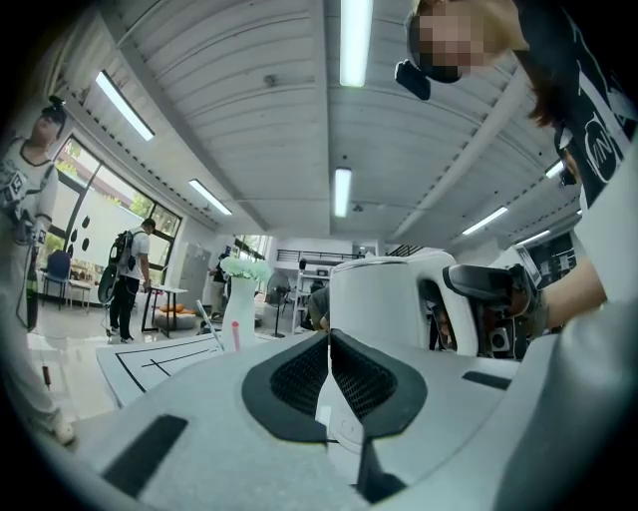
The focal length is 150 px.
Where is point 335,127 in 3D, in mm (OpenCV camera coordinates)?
(163, -1582, 1526)

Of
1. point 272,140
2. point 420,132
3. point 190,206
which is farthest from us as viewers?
point 190,206

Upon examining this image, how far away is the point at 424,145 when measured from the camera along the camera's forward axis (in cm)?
153.0

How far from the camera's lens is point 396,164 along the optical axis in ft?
6.393

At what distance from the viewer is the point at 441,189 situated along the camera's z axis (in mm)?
2054

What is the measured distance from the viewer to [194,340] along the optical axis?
0.423m

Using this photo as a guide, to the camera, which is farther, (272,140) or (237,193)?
(237,193)

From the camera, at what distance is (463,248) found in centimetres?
393.8

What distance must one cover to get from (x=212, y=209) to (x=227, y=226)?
3.129ft

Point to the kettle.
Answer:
[378,299]

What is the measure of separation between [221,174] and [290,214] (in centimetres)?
177.6

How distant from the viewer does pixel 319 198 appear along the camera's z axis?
9.779 feet

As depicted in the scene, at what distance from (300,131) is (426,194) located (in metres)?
2.459

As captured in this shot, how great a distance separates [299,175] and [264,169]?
607 millimetres

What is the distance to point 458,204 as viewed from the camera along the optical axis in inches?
96.65

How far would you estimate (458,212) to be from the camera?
2683 millimetres

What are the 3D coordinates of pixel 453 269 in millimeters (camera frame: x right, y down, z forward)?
(134, 15, 126)

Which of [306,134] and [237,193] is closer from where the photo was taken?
[306,134]
